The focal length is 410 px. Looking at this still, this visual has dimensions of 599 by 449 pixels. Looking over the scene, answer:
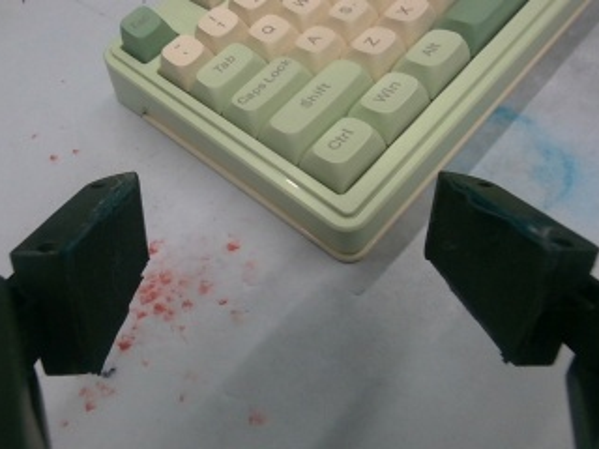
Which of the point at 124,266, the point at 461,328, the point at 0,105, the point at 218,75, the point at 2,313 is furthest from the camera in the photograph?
the point at 0,105

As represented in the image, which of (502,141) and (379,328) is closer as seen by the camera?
(379,328)

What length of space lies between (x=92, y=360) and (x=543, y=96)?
0.560 feet

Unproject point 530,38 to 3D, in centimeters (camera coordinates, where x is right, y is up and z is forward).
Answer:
(7.9, 6.4, 14.7)

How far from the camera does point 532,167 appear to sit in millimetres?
144

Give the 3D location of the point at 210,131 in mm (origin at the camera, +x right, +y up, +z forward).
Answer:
(-32, 33, 145)

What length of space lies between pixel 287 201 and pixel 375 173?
2.9 cm

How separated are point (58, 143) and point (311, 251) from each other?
0.464 feet

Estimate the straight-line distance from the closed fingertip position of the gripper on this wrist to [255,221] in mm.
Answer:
45

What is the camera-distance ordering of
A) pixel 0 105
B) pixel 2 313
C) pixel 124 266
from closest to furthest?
pixel 2 313 → pixel 124 266 → pixel 0 105

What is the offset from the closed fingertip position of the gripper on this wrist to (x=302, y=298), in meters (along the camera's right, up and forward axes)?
(0.005, -0.029, 0.026)

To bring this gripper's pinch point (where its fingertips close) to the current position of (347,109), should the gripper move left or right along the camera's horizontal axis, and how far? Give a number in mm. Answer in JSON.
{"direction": "right", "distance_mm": 20}

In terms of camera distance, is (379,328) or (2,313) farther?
(379,328)

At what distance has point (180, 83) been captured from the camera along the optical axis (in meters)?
0.15

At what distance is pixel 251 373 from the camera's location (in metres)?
0.12

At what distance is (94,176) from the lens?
0.18 meters

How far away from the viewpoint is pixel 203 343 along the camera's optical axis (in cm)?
13.1

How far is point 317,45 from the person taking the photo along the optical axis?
147 millimetres

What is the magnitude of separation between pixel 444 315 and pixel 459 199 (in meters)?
0.05

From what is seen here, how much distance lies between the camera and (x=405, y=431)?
0.11m

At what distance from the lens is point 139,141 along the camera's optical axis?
183 mm

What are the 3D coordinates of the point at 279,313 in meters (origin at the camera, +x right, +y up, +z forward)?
(-0.007, -0.029, 0.133)

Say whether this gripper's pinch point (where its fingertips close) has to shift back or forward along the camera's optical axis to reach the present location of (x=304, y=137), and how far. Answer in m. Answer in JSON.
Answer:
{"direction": "forward", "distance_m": 0.023}

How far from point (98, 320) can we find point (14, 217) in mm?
132

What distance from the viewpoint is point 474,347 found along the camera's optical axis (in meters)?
0.12

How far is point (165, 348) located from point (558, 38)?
19.1 centimetres

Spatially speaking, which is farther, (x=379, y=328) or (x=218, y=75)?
(x=218, y=75)
